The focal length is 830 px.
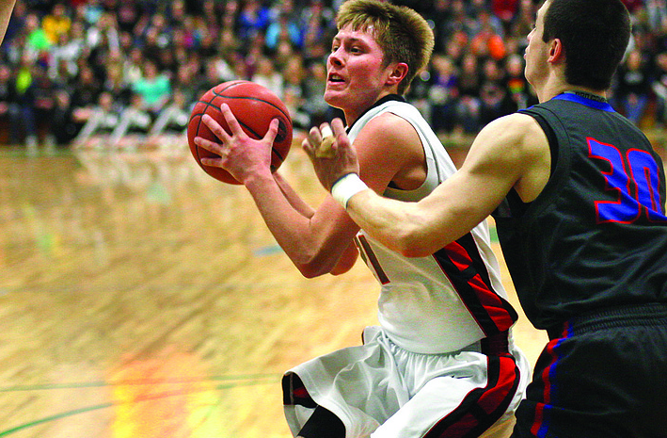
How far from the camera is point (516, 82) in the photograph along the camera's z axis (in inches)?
583

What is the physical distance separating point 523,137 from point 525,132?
0.6 inches

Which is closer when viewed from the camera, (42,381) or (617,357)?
(617,357)

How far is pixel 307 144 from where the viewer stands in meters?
2.15

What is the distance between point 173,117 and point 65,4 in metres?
5.41

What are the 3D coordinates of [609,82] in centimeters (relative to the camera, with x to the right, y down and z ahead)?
(70, -35, 210)

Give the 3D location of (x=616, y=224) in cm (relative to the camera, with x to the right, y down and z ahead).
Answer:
(65, 1, 191)

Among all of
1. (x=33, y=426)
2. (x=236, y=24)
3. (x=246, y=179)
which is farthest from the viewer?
(x=236, y=24)

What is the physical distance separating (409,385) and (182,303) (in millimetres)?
3428

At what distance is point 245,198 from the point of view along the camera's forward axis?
10.1 meters

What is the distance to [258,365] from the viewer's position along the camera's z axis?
172 inches

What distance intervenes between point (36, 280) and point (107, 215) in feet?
8.76

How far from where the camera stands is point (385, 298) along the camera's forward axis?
8.51ft

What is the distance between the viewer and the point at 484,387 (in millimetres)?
2305

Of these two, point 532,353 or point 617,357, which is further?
point 532,353

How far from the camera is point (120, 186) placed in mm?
11029

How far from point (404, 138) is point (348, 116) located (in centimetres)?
45

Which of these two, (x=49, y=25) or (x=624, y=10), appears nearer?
(x=624, y=10)

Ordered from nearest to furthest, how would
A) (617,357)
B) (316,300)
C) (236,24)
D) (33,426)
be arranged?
(617,357), (33,426), (316,300), (236,24)

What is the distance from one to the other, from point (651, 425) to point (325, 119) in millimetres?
14125

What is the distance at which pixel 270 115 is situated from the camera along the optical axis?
270 centimetres

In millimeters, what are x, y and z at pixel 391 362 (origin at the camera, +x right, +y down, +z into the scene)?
(178, 437, 2547)

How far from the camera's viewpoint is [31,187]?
1115 cm
